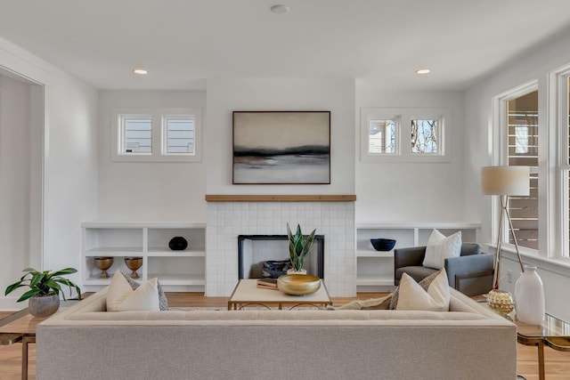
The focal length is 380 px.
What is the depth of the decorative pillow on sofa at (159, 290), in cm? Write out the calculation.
Opposite edges: (122, 273), (168, 309)
Real size: about 31.8 cm
Size in pixels = sqrt((168 - 122)^2 + (309 - 273)^2) = 58 px
Depth = focal length * real size / size in pixels = 380 * 31.8 / 58 = 208.3 cm
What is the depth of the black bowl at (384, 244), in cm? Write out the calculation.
Opposite edges: (370, 242), (395, 244)
Real size: about 29.9 cm
Size in pixels = sqrt((395 - 370)^2 + (244 - 242)^2) = 25 px
Depth = focal length * real size / size in pixels = 380 * 29.9 / 25 = 454.5 cm
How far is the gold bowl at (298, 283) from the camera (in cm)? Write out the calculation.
Opposite edges: (276, 284), (321, 284)
Real size: about 32.5 cm
Size in pixels = 321 - 276 = 45 px
Depth = focal length * real size / size in pixels = 380 * 32.5 / 45 = 274.4 cm
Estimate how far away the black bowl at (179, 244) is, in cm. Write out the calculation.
Opposite edges: (168, 243), (188, 243)
Real size: about 24.2 cm
Size in pixels = 188 - 168 = 20 px
Depth = focal length * real size / size in pixels = 380 * 24.2 / 20 = 459.8 cm
